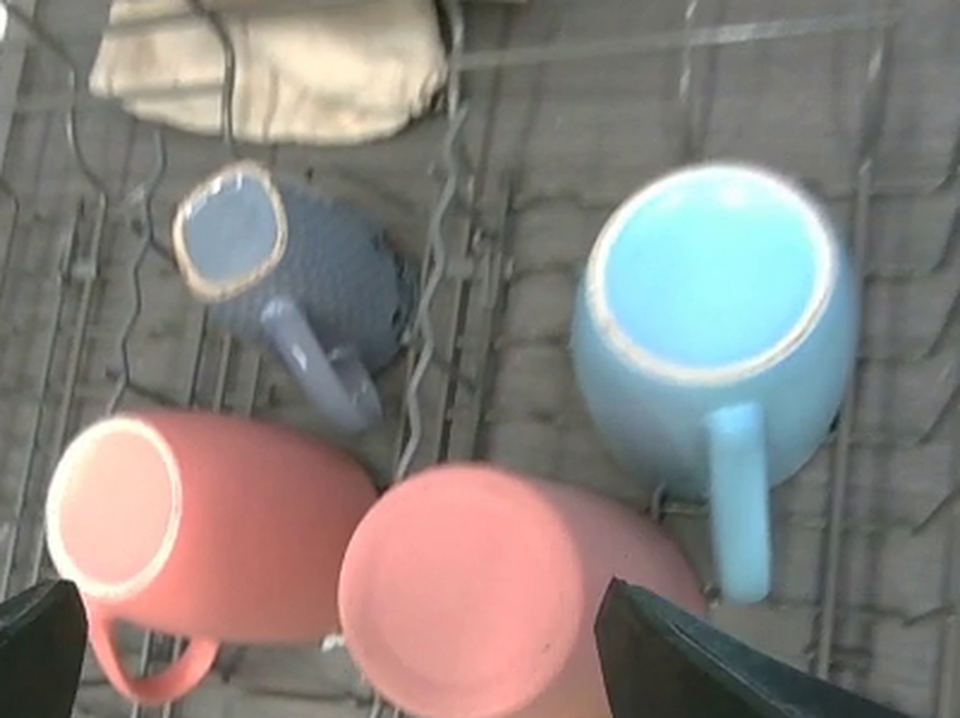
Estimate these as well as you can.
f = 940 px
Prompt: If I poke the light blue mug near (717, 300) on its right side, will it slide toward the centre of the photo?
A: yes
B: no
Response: A

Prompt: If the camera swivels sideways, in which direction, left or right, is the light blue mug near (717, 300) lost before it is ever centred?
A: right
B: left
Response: B

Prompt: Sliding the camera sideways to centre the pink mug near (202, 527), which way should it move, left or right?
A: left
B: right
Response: A

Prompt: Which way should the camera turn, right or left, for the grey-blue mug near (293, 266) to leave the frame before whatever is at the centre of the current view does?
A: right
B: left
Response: A

